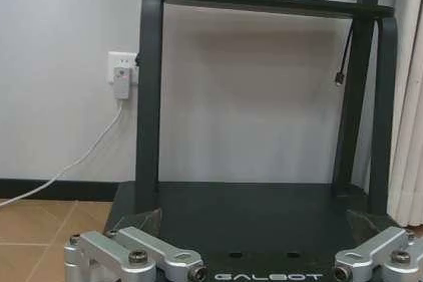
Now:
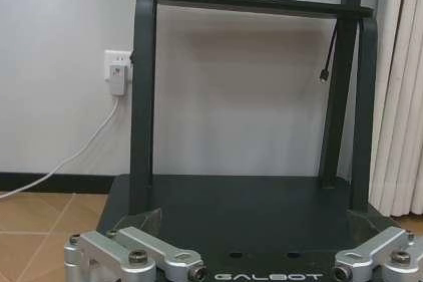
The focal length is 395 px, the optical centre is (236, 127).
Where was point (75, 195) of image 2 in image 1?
[77, 202]
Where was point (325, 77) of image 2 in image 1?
[340, 80]
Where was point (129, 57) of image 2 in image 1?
[135, 59]
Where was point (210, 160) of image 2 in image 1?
[219, 166]
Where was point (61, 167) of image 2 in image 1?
[63, 173]
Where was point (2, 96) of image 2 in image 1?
[2, 100]
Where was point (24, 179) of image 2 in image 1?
[25, 186]
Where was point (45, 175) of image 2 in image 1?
[47, 181]
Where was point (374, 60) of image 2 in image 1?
[394, 63]
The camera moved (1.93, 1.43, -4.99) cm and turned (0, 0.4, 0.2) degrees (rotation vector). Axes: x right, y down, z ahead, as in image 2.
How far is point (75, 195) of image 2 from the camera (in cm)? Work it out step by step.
Match in image 1: (77, 202)
Lens distortion: small
With the camera's turn undone = (77, 202) rotated by (0, -0.4, -0.2) degrees = (74, 203)
Parallax in y = 203 - 195 = 8 px, too small to triangulate
Depth ~ 116.7 cm
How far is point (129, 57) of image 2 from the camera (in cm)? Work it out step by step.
Match in image 1: (135, 59)
Lens distortion: small
With the camera's turn undone = (135, 59) rotated by (0, -0.4, -0.2) degrees = (132, 59)
Parallax in x = 132 - 129 = 3 px, too small to triangulate
Depth ~ 108.4 cm
